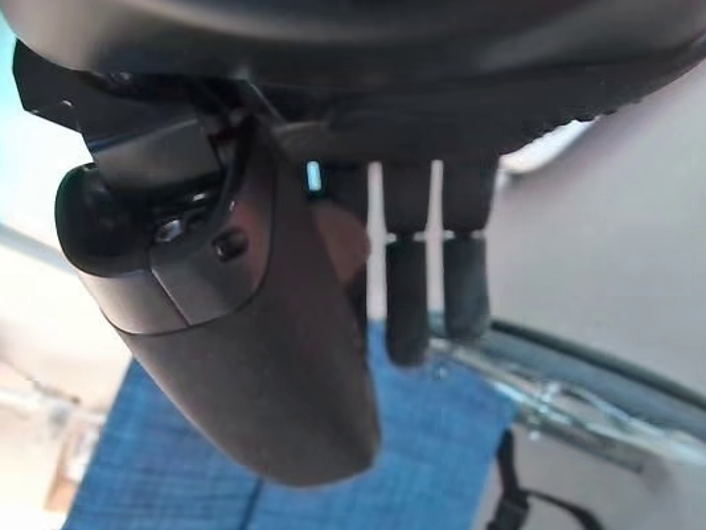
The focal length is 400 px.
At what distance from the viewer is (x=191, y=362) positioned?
70 mm

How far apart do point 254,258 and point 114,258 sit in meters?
0.021

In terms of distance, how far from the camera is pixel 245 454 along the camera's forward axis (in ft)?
0.279

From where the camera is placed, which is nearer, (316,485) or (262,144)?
(262,144)

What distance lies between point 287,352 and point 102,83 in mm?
51

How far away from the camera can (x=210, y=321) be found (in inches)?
2.57

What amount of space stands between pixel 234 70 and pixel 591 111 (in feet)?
0.174

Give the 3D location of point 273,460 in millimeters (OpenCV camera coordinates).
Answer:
(-18, 44, 86)

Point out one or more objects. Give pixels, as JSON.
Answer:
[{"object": "blue cloth", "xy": [196, 513]}]

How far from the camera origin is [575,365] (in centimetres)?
24.0

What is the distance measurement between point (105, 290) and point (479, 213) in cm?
10.3

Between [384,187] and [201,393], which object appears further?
[384,187]

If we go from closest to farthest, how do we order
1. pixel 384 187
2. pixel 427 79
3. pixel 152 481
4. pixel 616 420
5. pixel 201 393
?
pixel 427 79 < pixel 201 393 < pixel 384 187 < pixel 152 481 < pixel 616 420

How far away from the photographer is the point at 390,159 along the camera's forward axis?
0.252ft

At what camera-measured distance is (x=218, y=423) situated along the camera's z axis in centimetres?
7.9

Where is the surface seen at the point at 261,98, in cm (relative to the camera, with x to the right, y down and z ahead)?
(-1.5, -2.6, 6.4)

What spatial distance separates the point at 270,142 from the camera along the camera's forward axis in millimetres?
68

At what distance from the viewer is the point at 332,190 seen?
0.104m
